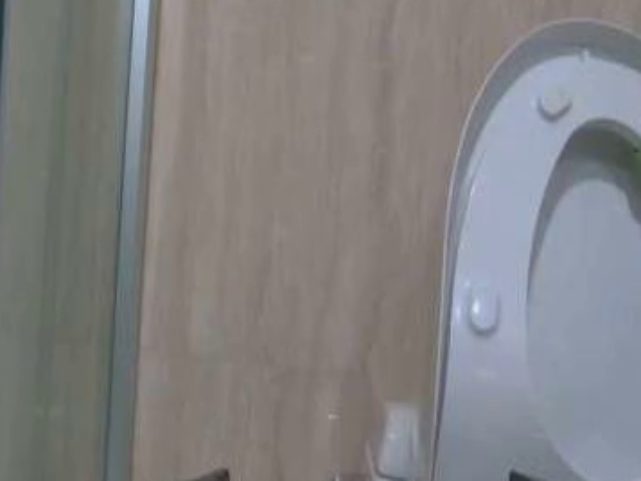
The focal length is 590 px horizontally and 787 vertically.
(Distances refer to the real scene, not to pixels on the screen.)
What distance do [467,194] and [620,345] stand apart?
0.231m

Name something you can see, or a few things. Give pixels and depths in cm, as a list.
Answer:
- raised lid [613, 277]: 66.7 cm

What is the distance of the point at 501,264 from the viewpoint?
598 millimetres

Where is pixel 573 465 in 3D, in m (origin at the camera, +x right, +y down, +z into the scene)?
(0.277, 0.185, 0.610)

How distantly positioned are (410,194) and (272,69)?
25.9 cm

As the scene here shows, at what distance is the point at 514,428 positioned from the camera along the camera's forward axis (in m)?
0.572

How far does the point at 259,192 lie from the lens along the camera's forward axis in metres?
0.906

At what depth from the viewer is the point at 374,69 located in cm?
92.1

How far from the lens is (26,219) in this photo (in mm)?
642

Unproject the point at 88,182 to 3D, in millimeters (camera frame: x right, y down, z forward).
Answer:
(-312, -58, 802)

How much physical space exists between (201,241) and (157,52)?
0.228 metres

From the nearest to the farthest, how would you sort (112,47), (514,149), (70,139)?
1. (514,149)
2. (70,139)
3. (112,47)

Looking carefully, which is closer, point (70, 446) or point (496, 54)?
point (70, 446)

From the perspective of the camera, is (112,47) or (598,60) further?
(112,47)

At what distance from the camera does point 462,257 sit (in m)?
0.603

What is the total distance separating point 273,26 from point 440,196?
327 millimetres

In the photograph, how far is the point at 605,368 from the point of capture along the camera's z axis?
2.141 ft

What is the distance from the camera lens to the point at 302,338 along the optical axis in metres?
0.918
